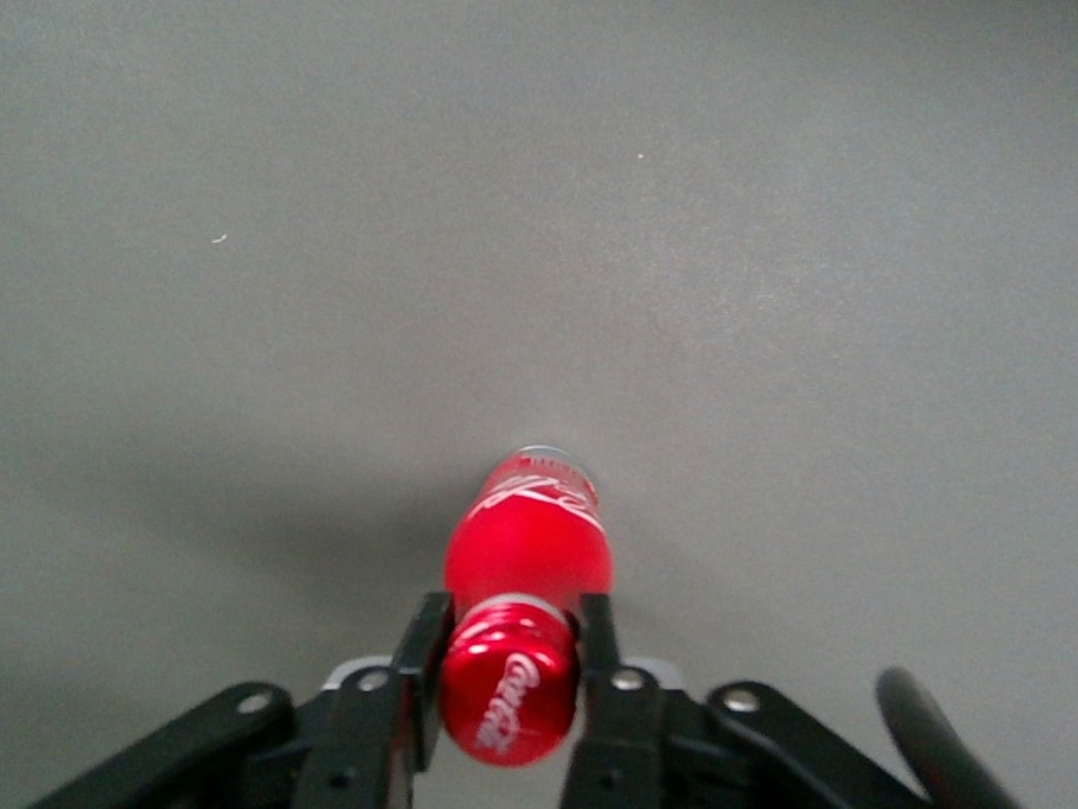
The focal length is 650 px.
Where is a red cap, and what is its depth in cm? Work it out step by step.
Pixel: (511, 658)
Endpoints: (503, 765), (515, 594)
Size in the image = sqrt((515 - 503)^2 + (765 - 594)^2) = 171 px
Real size ≈ 3.1 cm
Depth = focal length * real size / size in the image = 650 * 3.1 / 171 = 11.8 cm
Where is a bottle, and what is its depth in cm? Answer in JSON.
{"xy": [529, 548], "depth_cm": 15.8}
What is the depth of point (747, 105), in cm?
29.2
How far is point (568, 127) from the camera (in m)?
0.29
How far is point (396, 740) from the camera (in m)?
0.10
